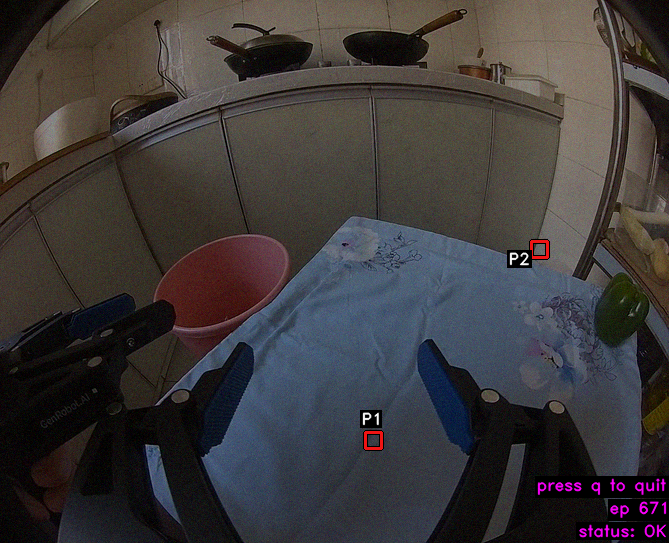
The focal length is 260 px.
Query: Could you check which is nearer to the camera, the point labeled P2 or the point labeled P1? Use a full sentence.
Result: The nearer to the camera, of the point labeled P2 and the point labeled P1, is the point labeled P1.
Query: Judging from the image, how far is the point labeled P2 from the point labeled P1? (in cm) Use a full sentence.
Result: The 3D distance between the point labeled P2 and the point labeled P1 comes to 116.6 centimetres.
